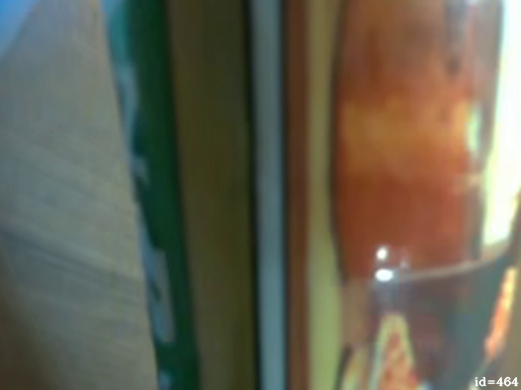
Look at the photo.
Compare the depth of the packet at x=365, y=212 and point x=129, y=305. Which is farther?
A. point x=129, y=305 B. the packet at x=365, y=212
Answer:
A.
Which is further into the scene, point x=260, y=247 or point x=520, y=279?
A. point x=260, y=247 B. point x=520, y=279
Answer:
B.
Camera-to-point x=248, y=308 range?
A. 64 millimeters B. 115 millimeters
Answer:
A.
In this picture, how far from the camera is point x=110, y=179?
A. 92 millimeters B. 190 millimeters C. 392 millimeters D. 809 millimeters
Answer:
B.
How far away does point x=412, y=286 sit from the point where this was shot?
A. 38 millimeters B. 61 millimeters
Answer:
B.
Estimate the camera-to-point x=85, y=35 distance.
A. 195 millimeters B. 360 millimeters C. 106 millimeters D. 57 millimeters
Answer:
A.
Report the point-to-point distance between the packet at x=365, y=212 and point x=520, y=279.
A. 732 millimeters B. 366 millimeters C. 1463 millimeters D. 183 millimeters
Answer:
B.
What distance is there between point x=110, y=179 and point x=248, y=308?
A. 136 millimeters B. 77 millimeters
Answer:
A.
